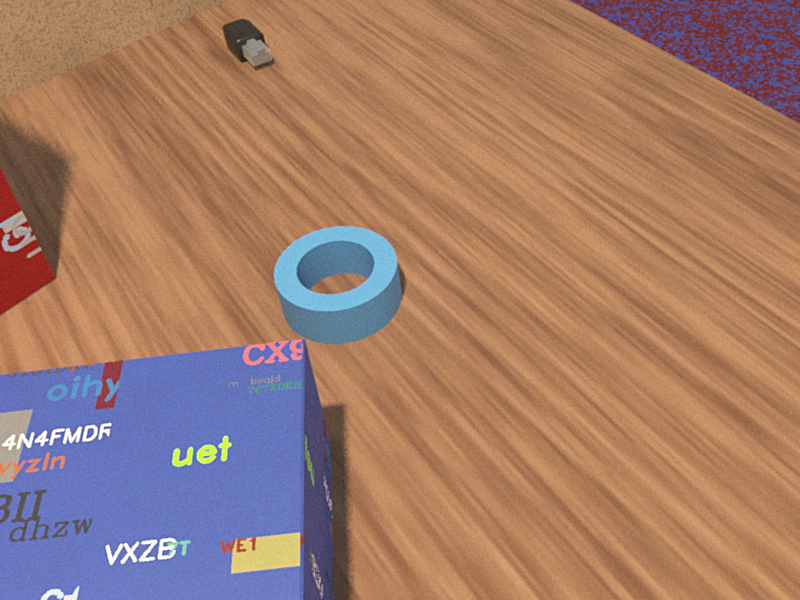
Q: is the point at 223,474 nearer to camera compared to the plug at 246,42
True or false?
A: True.
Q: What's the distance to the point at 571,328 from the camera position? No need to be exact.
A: I'd estimate 35 cm.
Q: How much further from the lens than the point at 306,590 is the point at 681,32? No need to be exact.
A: About 153 cm further away.
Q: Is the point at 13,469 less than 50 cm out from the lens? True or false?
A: True.
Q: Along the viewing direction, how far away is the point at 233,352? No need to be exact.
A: That's 28 cm.
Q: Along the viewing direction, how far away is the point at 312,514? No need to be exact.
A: The point at 312,514 sits about 26 cm away.
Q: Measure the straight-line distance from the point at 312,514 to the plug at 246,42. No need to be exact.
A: I get 34 cm.
